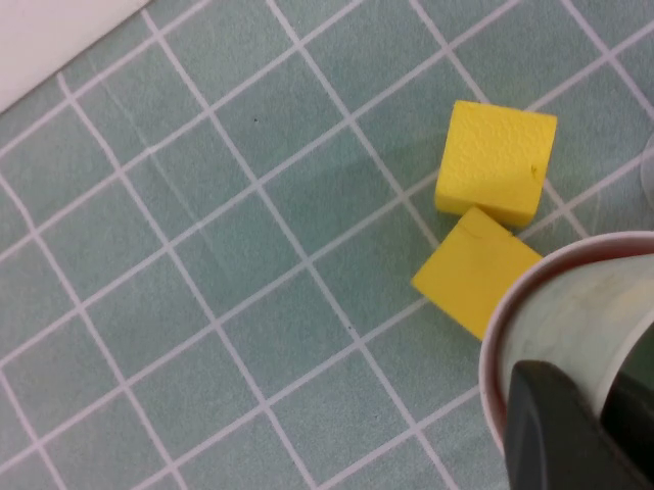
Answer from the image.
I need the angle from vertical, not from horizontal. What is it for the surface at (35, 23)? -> 25°
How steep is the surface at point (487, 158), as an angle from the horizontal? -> 2°
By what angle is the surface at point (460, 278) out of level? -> 7°
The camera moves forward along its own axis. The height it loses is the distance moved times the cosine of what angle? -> 13°
